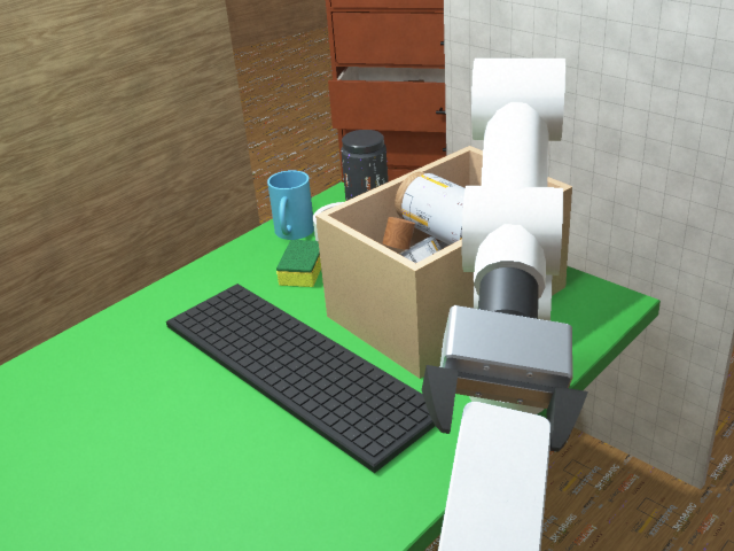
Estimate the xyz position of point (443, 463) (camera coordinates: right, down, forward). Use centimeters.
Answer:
(8.9, 21.9, 100.6)

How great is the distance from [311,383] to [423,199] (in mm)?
294

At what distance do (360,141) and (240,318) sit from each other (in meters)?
0.391

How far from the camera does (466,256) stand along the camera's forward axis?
776 mm

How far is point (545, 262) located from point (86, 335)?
76.7 cm

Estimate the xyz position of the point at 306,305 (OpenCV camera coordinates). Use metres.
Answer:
(-0.090, 0.046, 1.295)

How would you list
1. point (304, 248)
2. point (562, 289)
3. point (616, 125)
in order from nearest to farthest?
point (562, 289)
point (304, 248)
point (616, 125)

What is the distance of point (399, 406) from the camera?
107.2 cm

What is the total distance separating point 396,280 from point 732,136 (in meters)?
0.696

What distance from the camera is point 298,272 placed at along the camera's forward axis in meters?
1.325

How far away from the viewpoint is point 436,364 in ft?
3.763

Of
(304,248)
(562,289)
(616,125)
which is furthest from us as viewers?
(616,125)

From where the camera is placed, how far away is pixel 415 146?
273.1cm

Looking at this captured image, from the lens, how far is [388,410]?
1064mm

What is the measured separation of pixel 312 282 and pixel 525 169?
0.598 meters

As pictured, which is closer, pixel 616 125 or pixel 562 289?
pixel 562 289

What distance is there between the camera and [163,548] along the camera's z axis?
3.060ft

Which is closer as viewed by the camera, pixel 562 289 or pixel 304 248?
pixel 562 289

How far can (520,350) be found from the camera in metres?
0.670

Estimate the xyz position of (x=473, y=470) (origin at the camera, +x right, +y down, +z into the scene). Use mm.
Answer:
(77, 140, 620)

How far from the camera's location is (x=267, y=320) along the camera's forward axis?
1.240 meters

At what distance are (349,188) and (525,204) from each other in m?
0.755
